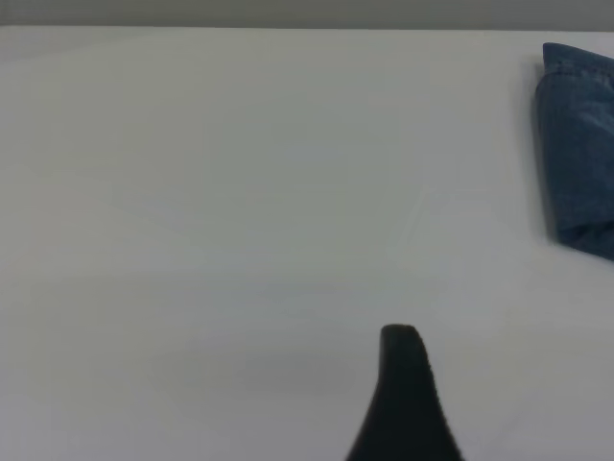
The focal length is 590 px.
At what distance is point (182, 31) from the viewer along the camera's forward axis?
0.702 meters

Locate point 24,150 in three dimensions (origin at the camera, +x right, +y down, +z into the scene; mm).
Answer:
(-281, -85, 577)

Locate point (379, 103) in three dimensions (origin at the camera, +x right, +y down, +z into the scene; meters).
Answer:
(0.072, -0.147, 0.642)

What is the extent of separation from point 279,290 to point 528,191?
264 millimetres

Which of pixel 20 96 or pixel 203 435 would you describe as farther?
pixel 20 96

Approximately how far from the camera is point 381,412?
91mm

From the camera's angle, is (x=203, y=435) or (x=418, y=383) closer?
(x=418, y=383)

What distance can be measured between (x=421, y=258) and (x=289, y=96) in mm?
243

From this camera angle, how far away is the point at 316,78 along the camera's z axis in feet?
2.178

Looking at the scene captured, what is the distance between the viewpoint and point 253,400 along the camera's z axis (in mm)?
441

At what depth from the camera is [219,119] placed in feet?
2.024

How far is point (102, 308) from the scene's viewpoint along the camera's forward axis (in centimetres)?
47.8

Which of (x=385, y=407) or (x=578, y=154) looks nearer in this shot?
(x=385, y=407)

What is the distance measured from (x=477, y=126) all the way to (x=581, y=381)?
0.931 feet

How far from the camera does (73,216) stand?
0.532 m

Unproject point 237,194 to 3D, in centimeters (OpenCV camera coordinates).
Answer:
(-7.2, -4.1, 55.7)

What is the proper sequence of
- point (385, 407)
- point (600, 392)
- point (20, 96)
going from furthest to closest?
point (20, 96)
point (600, 392)
point (385, 407)

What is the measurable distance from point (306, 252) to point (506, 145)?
9.72 inches

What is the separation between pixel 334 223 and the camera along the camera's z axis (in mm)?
544

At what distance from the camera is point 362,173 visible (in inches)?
22.85

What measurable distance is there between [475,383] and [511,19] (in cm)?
51.2

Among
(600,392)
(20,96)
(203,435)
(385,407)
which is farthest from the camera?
(20,96)

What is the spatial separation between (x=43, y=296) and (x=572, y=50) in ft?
1.969
